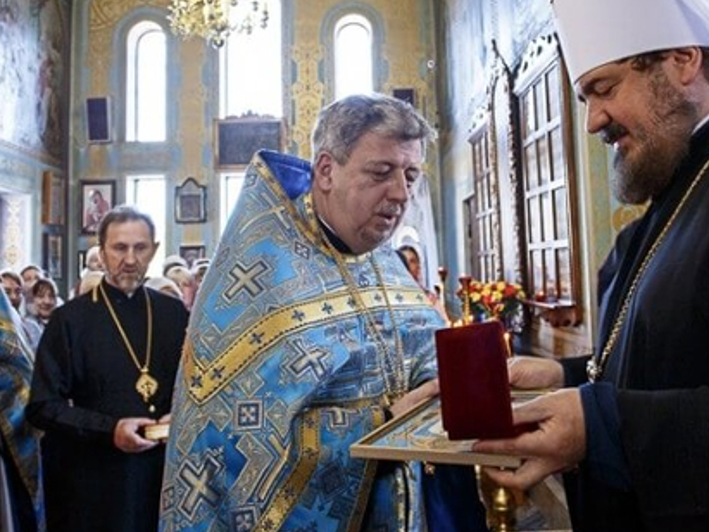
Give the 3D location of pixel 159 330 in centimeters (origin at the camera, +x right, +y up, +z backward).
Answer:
(-84, -27, -356)

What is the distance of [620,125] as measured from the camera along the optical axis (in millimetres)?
1603

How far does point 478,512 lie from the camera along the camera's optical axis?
2.49m

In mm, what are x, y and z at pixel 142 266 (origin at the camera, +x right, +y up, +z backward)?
(-928, 3, -3592)

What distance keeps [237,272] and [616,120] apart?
43.3 inches

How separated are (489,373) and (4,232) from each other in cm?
1452

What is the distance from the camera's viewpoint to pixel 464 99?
1286cm

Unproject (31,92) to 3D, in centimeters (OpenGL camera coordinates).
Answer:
(-578, 313, -1445)

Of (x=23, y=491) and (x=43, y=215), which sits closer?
(x=23, y=491)

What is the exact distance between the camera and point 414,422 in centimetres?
162

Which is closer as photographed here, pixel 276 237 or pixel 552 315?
pixel 276 237

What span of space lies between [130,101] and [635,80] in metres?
16.1

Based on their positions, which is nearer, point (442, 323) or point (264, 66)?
point (442, 323)

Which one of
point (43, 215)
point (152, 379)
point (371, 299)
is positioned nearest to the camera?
point (371, 299)

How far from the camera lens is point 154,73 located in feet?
54.7

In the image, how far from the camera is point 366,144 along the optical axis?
214 centimetres

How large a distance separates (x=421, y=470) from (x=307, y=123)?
14.4 meters

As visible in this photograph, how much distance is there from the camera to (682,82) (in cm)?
155

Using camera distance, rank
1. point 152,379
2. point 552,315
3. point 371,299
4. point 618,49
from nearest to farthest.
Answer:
1. point 618,49
2. point 371,299
3. point 152,379
4. point 552,315

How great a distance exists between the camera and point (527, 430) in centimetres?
136

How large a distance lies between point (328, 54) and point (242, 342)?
15079 millimetres

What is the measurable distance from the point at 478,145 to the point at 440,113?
4846 millimetres

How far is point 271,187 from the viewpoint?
236 centimetres
